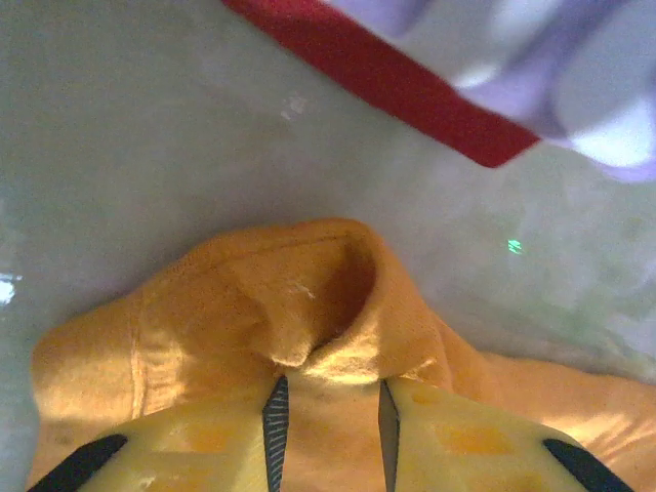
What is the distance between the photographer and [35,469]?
0.09 meters

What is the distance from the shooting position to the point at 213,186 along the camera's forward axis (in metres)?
0.08

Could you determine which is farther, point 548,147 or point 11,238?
point 548,147

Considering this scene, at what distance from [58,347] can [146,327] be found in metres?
0.02

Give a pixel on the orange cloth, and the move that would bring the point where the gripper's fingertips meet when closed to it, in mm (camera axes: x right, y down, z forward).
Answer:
(256,297), offset (-16, -19, -11)

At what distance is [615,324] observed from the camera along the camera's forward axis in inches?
6.80

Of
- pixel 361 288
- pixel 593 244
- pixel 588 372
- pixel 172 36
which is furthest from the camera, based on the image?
pixel 588 372

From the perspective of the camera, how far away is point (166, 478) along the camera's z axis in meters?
0.06

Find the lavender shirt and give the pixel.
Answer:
[574,72]

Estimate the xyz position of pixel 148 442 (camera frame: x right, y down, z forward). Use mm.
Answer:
(-29, 31, 63)

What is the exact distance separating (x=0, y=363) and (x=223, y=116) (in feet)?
0.22

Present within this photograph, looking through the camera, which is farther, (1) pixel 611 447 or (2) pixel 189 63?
(1) pixel 611 447

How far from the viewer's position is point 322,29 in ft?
0.20

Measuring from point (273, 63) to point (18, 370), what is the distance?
8.0cm

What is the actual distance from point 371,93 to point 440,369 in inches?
2.63

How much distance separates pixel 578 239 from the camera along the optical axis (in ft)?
0.43

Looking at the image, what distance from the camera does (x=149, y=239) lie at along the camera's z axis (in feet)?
0.26

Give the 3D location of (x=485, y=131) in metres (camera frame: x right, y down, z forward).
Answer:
(0.030, -0.022, 0.077)

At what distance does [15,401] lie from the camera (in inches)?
3.34

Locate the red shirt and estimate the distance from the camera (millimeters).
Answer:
(410, 87), 69 millimeters
